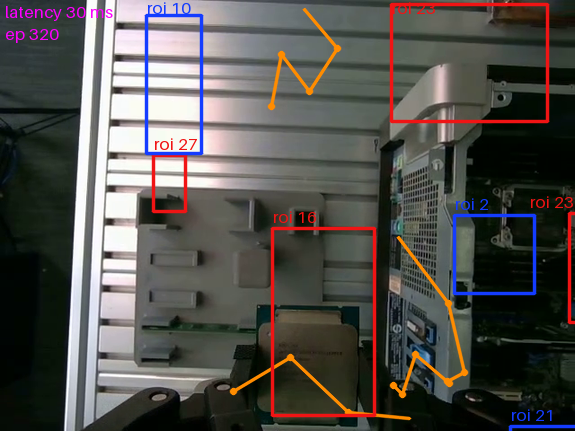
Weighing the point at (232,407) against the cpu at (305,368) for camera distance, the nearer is the point at (232,407).
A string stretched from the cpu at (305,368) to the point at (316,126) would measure 33 cm.
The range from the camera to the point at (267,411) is 15 cm.
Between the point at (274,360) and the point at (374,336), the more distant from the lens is the point at (374,336).
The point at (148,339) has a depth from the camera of 41 cm.
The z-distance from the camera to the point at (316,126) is 43 cm.
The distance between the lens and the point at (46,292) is 128 cm.
